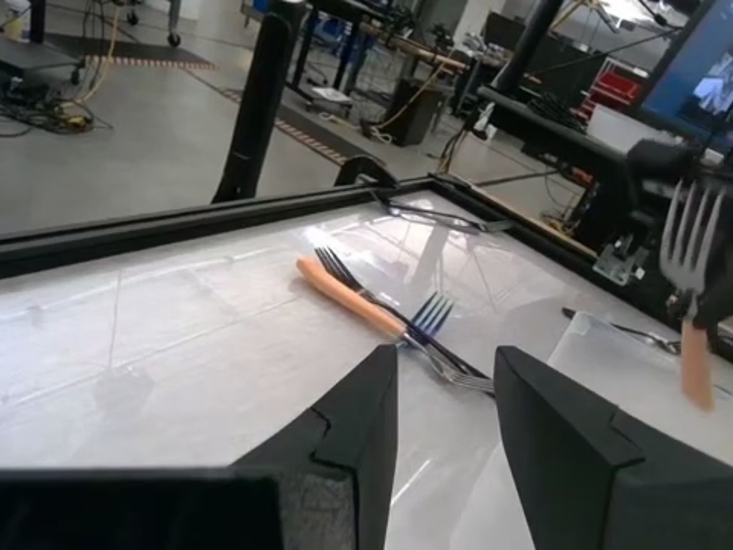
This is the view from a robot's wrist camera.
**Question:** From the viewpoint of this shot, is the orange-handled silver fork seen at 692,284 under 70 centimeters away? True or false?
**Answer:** true

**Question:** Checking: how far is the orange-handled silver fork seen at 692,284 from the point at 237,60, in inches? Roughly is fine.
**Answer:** 227 inches

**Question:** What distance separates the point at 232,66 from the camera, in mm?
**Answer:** 5169 millimeters

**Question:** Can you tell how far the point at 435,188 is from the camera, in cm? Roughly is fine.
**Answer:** 80 centimeters

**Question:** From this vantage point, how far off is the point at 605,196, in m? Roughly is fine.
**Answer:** 1.04 meters

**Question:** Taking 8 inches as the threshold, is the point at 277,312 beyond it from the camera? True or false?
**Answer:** true

